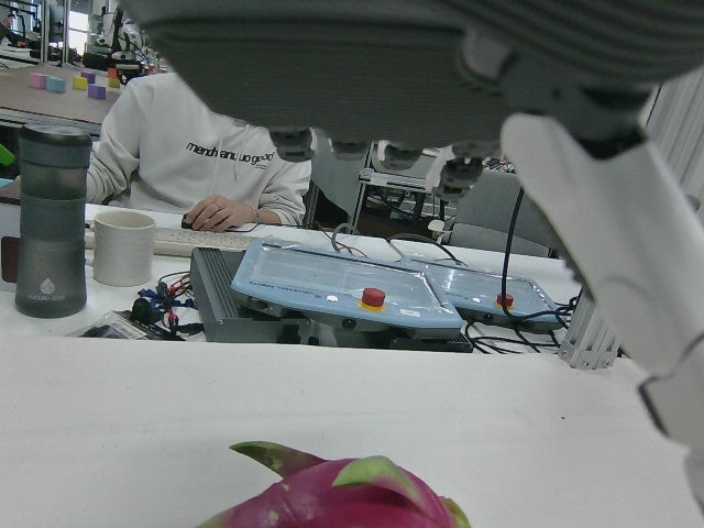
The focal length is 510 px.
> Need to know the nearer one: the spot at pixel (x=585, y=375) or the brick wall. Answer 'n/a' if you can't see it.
n/a
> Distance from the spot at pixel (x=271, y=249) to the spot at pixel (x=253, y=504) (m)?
Just about 0.567 m.
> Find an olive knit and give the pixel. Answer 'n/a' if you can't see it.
n/a
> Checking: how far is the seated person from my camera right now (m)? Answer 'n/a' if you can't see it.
That's 1.290 m.
